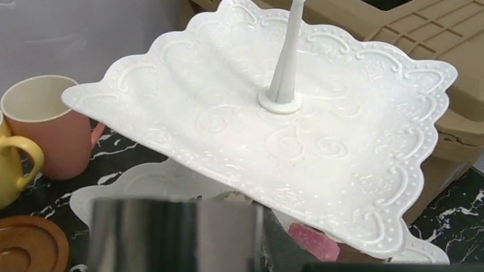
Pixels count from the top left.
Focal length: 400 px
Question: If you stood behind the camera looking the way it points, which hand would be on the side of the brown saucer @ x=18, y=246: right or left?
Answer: left

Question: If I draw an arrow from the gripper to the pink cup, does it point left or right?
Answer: left

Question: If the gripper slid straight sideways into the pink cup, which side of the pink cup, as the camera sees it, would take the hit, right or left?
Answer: right

